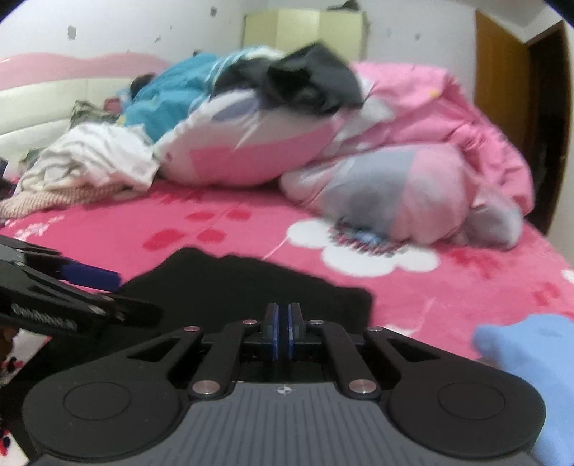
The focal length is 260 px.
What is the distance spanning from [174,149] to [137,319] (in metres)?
0.43

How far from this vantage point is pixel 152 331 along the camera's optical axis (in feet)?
0.62

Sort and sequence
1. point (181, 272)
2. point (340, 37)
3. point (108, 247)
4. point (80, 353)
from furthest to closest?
point (340, 37)
point (108, 247)
point (181, 272)
point (80, 353)

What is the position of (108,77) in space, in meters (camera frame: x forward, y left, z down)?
(0.898, 0.859, -0.826)

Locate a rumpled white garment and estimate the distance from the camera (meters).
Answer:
(93, 161), 0.420 meters

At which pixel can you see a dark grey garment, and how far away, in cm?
(316, 86), 41.1 cm

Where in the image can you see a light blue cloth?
[535, 358]

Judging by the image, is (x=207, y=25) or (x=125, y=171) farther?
(x=207, y=25)

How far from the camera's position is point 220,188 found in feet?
1.90

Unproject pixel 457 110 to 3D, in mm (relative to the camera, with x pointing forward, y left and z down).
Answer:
(597, -509, -404)

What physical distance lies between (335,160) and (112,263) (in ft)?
1.29

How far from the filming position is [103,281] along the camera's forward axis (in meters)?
0.19

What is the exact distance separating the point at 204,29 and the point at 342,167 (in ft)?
6.00

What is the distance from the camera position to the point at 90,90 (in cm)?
83.0

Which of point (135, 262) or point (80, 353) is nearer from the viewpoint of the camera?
point (80, 353)

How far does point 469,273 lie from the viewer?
13.13 inches

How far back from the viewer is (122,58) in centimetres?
93.4

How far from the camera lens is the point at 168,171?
543 mm

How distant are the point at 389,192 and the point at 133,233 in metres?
0.39

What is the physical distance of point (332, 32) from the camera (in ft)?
5.05
